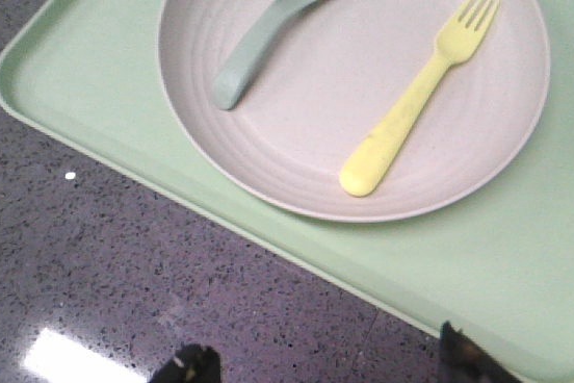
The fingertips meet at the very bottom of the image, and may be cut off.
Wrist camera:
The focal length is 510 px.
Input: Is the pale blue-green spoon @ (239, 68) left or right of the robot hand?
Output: left
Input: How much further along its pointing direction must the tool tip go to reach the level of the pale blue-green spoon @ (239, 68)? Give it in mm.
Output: approx. 217 mm
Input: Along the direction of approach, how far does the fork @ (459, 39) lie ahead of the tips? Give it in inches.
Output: approx. 10.0 in
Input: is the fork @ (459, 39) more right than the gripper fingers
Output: yes
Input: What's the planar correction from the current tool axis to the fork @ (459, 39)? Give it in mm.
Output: right: 86 mm; up: 74 mm
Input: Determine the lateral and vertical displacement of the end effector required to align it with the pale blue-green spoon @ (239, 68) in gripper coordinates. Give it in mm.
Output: left: 49 mm; up: 58 mm
